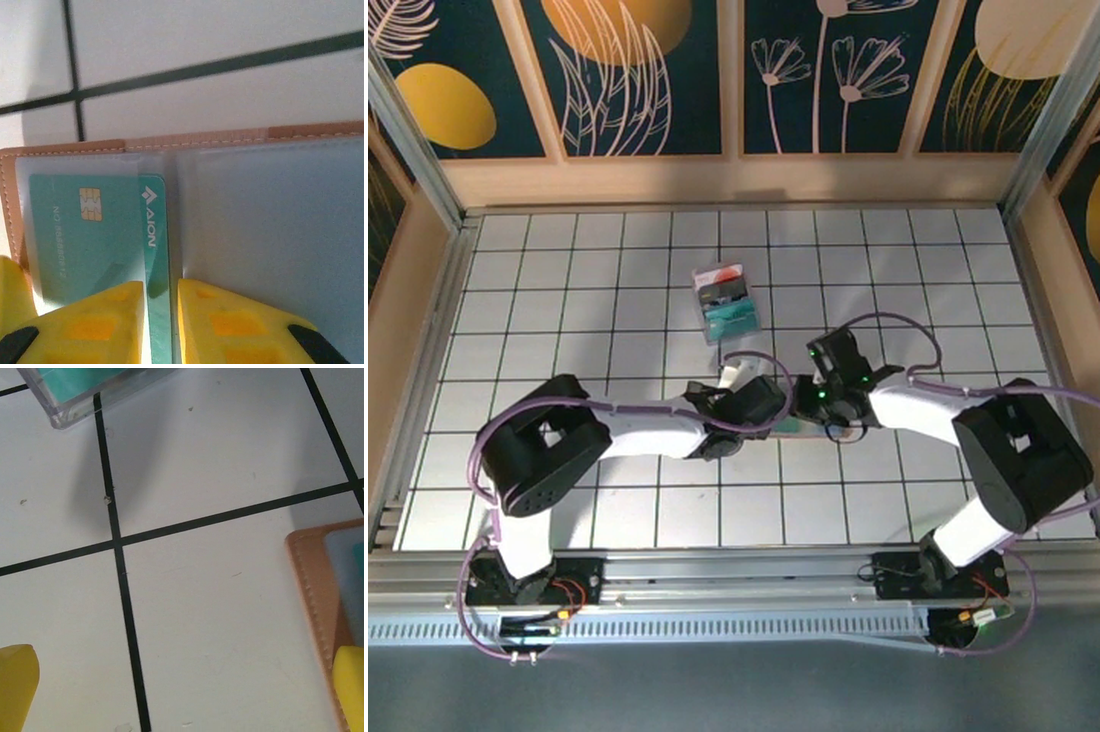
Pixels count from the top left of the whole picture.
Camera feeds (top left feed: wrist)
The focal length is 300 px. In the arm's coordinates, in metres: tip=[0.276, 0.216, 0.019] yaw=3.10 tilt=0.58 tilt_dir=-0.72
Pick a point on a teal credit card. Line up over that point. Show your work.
Teal credit card: pixel (85, 242)
Spot straight below the gripper: (160, 295)
Offset right in the image ≈ -0.027 m
Offset up in the image ≈ 0.014 m
Image right, in the arm's axes = (cos(yaw), sin(yaw)) = (cos(3.10), sin(3.10)) = (-0.999, 0.042)
Image up, in the arm's axes = (-sin(yaw), cos(yaw)) = (-0.042, -0.999)
Move = offset right × image right + offset up × image up = -0.027 × (-0.999, 0.042) + 0.014 × (-0.042, -0.999) = (0.026, -0.015) m
New position = tip + move = (0.276, 0.216) + (0.026, -0.015) = (0.302, 0.201) m
Distance to move = √(0.026² + (-0.015)²) = 0.030 m
Lined up before moving (within 0.02 m)? 0.030 ≥ 0.02, so no
